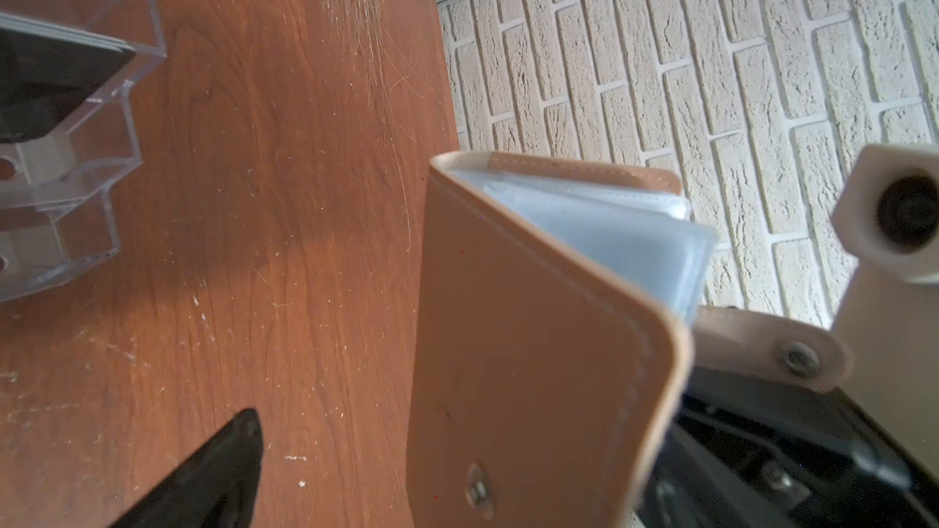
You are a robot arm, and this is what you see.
[request] With depth held fixed, what translation aligns the gripper with the black VIP credit card located at <12, 72>?
Options: 9.9 centimeters to the right; 7.6 centimeters up | 9.9 centimeters to the left; 7.6 centimeters down | 9.9 centimeters to the right; 7.6 centimeters down | 9.9 centimeters to the left; 7.6 centimeters up
[reply] 9.9 centimeters to the left; 7.6 centimeters up
[request] With 1 centimeter more along my pointing direction, would I still be short of the black VIP credit card located at <12, 72>?
Options: Yes | No
[reply] Yes
